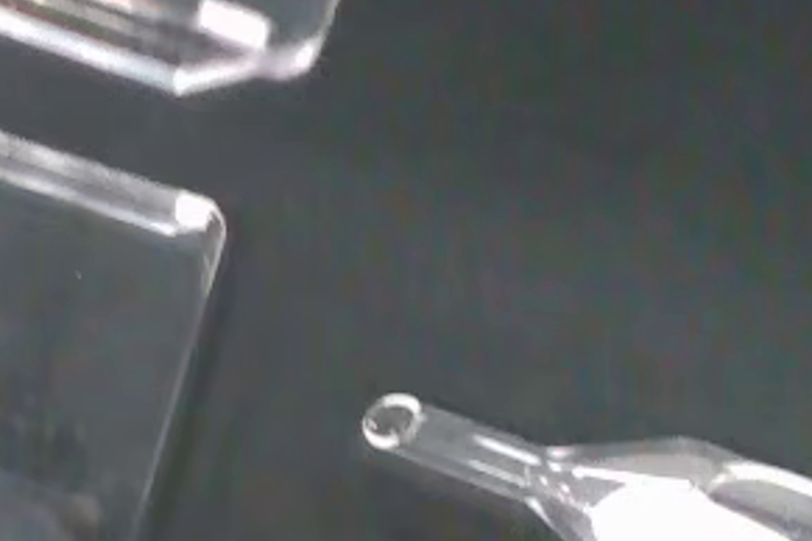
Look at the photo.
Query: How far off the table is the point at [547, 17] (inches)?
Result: 0.0 inches
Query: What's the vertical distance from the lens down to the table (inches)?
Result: 12.7 inches
